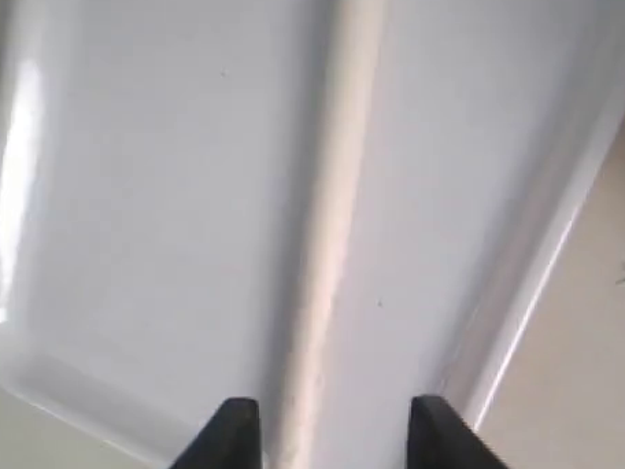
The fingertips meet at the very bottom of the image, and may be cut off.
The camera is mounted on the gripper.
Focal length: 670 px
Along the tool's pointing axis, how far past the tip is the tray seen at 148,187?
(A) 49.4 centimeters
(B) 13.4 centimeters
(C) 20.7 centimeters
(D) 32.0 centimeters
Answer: (B) 13.4 centimeters
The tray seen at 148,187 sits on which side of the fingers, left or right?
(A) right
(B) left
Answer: (B) left
